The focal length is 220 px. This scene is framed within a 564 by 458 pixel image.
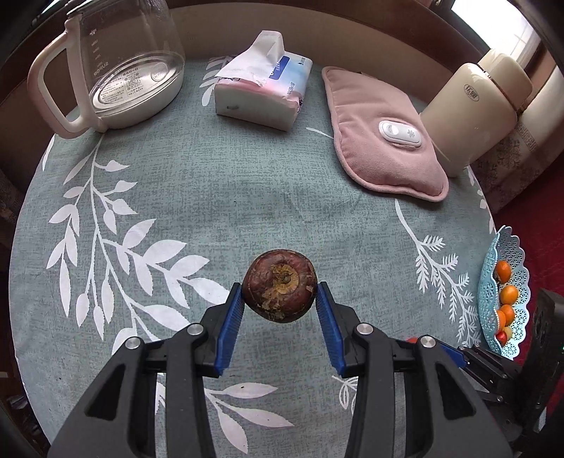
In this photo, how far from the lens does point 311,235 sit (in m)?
0.191

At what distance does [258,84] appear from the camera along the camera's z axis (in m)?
0.183

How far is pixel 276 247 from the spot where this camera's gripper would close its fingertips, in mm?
56

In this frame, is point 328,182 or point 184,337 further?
point 328,182

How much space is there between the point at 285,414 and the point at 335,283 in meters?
0.125

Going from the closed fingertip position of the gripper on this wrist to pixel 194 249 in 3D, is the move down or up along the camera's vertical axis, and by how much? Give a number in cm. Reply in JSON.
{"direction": "up", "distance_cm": 2.1}

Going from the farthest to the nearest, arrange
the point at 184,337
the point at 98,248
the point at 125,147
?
the point at 125,147 > the point at 98,248 > the point at 184,337

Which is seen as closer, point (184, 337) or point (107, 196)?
point (184, 337)

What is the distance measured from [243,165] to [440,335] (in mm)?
287

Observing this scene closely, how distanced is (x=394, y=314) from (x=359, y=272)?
5.8cm

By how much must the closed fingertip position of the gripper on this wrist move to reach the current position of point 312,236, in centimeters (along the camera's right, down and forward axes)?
(2.9, -3.2, 6.0)

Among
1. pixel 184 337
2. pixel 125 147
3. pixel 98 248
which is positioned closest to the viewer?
pixel 184 337

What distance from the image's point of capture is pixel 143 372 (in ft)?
0.182

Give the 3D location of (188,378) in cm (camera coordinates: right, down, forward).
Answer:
(-2.8, 4.5, 5.1)

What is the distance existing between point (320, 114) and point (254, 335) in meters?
0.266

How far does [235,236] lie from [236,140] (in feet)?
0.342

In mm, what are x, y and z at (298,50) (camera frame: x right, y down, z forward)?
(34, -336, 295)

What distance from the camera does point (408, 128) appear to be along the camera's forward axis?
218 mm

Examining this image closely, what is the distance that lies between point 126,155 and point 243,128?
0.135 m

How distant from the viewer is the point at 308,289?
11.4cm

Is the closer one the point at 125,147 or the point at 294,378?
the point at 294,378

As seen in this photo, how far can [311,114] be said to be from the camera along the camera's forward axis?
9.87 inches

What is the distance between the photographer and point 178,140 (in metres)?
0.199

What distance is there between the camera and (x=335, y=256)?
0.620 feet

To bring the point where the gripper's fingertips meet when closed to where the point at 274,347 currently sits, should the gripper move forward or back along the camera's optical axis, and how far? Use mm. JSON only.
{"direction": "forward", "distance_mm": 24}

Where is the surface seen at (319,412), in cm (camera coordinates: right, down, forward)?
(3.4, 15.6, 13.8)

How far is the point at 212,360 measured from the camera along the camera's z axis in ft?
0.210
